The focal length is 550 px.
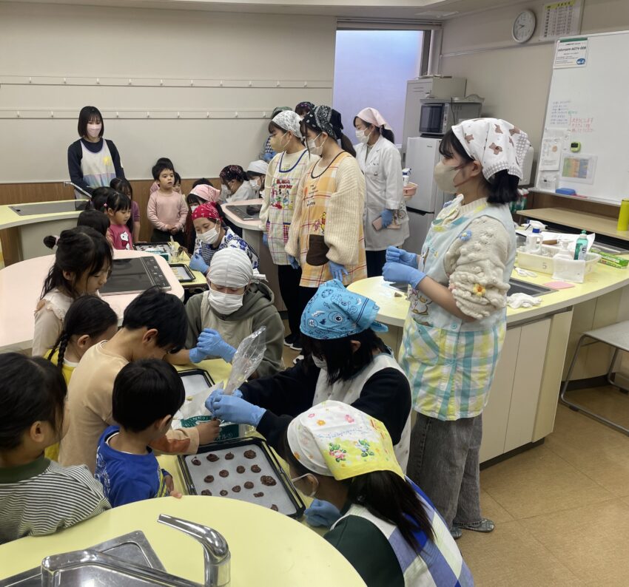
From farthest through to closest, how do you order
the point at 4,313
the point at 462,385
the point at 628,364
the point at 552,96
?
1. the point at 552,96
2. the point at 628,364
3. the point at 4,313
4. the point at 462,385

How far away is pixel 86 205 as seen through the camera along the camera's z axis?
3.92 m

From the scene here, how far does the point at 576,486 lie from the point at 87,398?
2.15 meters

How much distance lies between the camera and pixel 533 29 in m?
4.93

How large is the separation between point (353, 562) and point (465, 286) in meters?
0.89

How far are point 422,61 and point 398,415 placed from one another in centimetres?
604

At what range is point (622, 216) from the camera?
3799mm

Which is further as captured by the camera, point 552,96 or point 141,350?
point 552,96

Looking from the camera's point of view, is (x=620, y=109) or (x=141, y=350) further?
(x=620, y=109)

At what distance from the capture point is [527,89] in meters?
5.11

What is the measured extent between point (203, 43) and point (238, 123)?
0.84 metres

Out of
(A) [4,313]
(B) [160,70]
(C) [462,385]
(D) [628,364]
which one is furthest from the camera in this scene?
(B) [160,70]

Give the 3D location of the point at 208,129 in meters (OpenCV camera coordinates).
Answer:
(-1.11, -1.73, 5.75)

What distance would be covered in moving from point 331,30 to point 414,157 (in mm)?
1654

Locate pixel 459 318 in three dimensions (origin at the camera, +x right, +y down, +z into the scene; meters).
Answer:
(0.45, 0.08, 1.69)

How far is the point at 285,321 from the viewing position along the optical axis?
428 cm

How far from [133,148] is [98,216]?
2813 mm

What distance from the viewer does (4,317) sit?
2.15 meters

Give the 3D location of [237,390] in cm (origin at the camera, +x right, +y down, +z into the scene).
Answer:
(-22, 28, 160)

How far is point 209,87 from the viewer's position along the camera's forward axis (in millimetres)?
5641

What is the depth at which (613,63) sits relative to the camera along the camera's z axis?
161 inches

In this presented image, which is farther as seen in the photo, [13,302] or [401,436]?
[13,302]

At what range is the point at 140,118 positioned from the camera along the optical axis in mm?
5496
